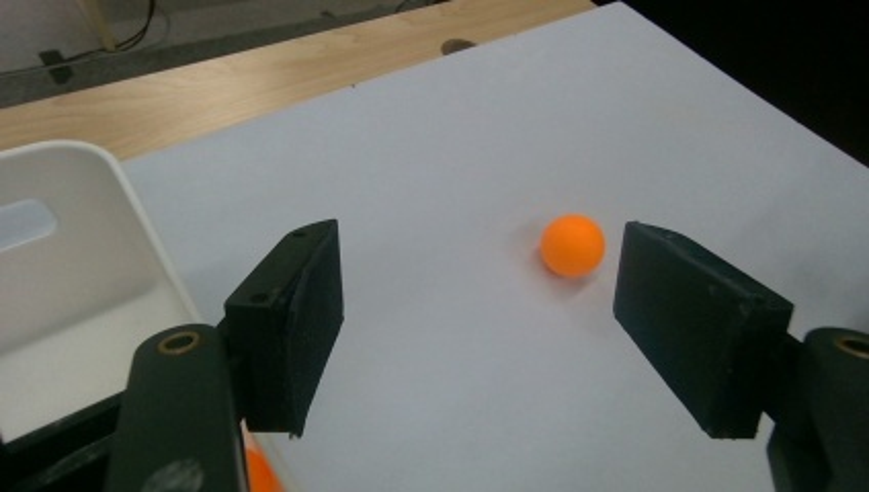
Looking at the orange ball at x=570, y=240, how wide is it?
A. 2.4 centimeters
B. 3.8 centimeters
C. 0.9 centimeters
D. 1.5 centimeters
B
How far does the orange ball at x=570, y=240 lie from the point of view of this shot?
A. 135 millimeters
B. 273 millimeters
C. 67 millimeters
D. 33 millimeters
B
